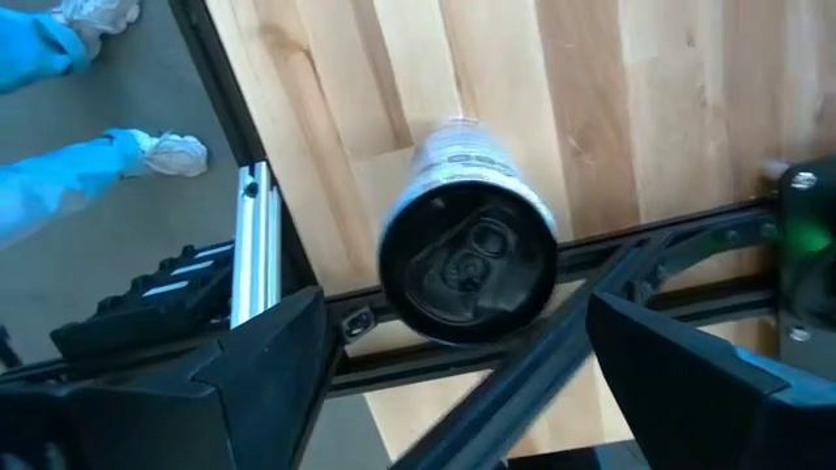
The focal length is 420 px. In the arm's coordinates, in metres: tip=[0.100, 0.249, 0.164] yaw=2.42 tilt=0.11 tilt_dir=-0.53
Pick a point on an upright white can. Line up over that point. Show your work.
Upright white can: at (469, 248)
Spot straight below the gripper: (468, 271)
Error right in the picture: about 0.000 m
Error up in the picture: about 0.008 m
Picture right, in the arm's axes = (cos(yaw), sin(yaw)) = (cos(2.42), sin(2.42)) = (-0.751, 0.661)
Picture up, in the arm's axes = (-sin(yaw), cos(yaw)) = (-0.661, -0.751)
Move = error right * picture right + error up * picture up = 0.000 * (-0.751, 0.661) + 0.008 * (-0.661, -0.751) = (-0.005, -0.006) m
Target = tip + move = (0.100, 0.249) + (-0.005, -0.006) = (0.095, 0.243) m
Distance to move = sqrt((-0.005)^2 + (-0.006)^2) = 0.008 m
Lined up to begin with (within 0.02 m)? 0.008 < 0.02, so yes
